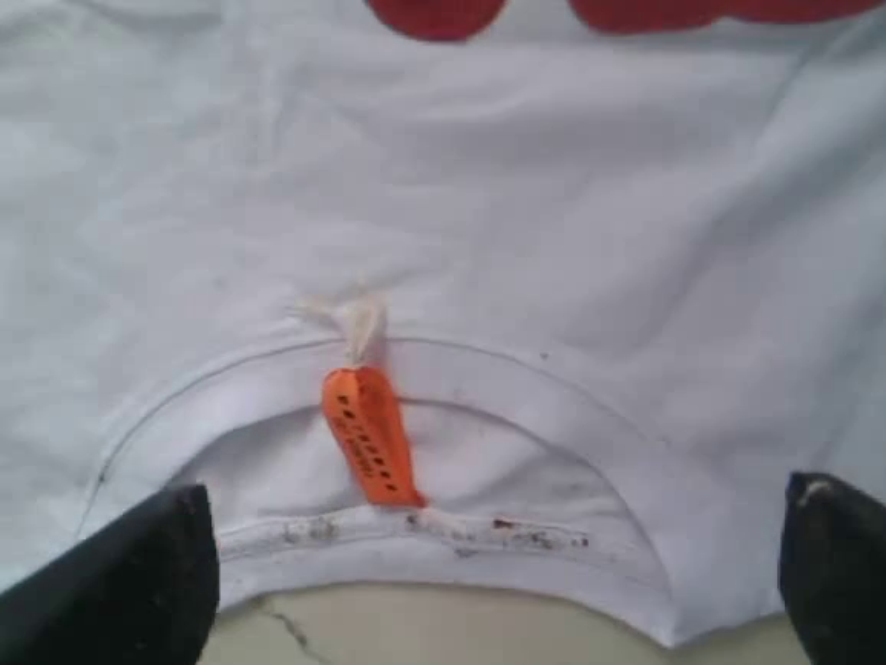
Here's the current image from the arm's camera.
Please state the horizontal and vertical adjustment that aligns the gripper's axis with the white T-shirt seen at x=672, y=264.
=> 1.8 inches right; 0.8 inches up
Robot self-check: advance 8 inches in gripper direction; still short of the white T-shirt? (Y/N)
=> N
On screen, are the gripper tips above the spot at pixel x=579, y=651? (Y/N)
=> Y
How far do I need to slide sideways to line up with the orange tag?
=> 1.4 inches left
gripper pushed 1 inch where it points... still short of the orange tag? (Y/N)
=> Y
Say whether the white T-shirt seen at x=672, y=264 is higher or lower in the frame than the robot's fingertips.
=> higher
